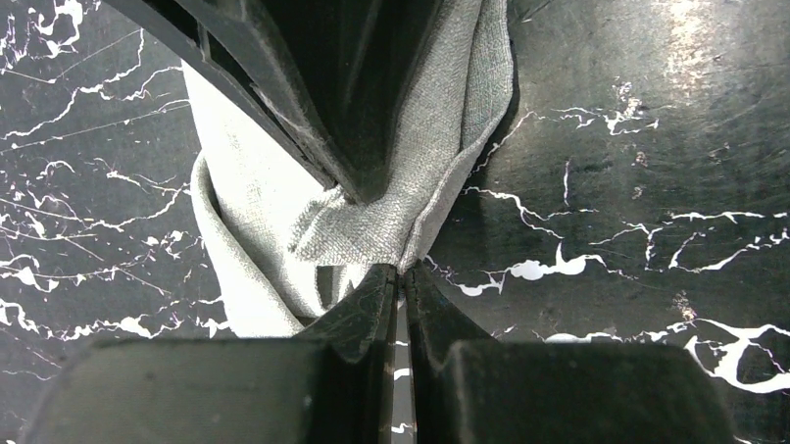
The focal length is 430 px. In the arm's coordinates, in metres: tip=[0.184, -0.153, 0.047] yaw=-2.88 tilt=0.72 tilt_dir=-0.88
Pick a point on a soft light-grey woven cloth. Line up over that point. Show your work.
Soft light-grey woven cloth: pixel (356, 237)
Where the gripper would land: (431, 235)
Error right in the image: about -0.007 m
Error up in the image: about 0.014 m
Image right, in the arm's axes = (cos(yaw), sin(yaw)) = (cos(-2.88), sin(-2.88)) = (-0.966, -0.259)
Image up, in the arm's axes = (-sin(yaw), cos(yaw)) = (0.259, -0.966)
Move = error right * image right + error up * image up = -0.007 * (-0.966, -0.259) + 0.014 * (0.259, -0.966) = (0.010, -0.012) m
New position = tip + move = (0.184, -0.153) + (0.010, -0.012) = (0.194, -0.165) m
Distance to move = sqrt(0.010^2 + (-0.012)^2) = 0.016 m
Lined up to begin with (within 0.02 m)? 0.016 < 0.02, so yes
